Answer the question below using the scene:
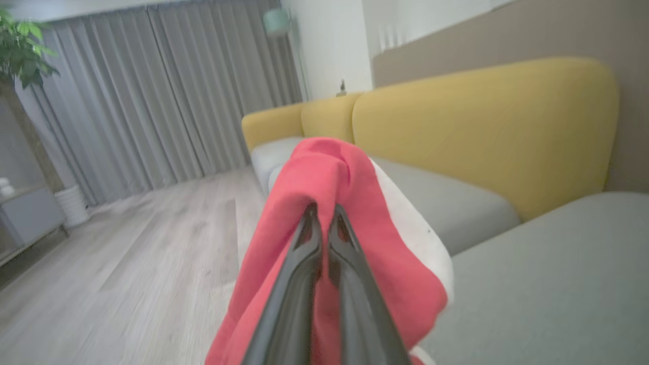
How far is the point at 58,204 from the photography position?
2.001m

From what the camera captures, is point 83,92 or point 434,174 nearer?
point 434,174

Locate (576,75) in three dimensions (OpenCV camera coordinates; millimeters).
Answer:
(616, -289, 571)

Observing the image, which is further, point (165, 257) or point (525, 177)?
point (165, 257)

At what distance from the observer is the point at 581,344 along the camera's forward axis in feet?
0.848

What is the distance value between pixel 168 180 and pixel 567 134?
3739mm

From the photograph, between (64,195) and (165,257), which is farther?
(64,195)

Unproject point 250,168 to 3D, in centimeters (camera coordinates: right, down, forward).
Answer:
(-94.2, -31.7, 312.9)

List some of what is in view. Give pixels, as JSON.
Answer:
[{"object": "garment", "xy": [324, 173]}]

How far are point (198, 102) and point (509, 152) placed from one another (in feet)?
11.088

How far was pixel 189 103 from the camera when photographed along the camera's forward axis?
3064 mm

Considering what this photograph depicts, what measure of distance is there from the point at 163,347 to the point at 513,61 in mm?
1640

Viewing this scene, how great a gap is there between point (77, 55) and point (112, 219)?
6.191ft

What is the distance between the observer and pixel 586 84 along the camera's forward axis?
57.0 centimetres

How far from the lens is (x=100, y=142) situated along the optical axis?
9.290 feet

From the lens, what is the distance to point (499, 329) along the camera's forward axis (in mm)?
300

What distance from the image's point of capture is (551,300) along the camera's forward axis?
319 millimetres

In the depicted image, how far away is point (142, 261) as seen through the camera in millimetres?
1445
